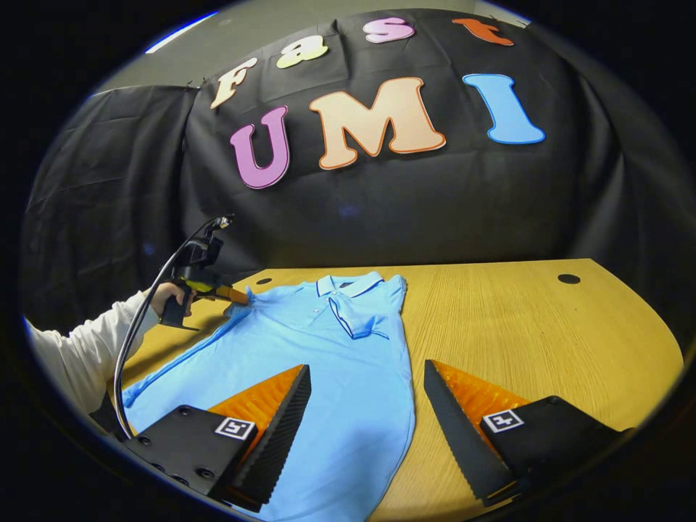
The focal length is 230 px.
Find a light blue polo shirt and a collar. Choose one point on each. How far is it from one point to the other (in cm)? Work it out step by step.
Light blue polo shirt: pixel (325, 323), depth ≈ 39.9 cm
Collar: pixel (370, 280), depth ≈ 55.5 cm
Gap in the image plane ≈ 11.4 cm
Depth gap = 55.5 - 39.9 = 15.6 cm
Distance = sqrt(gap in the image plane^2 + depth gap^2) = sqrt(11.4^2 + 15.6^2) = 19.3 cm
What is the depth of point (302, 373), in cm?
12.8
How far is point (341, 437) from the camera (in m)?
0.17
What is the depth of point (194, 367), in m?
0.28
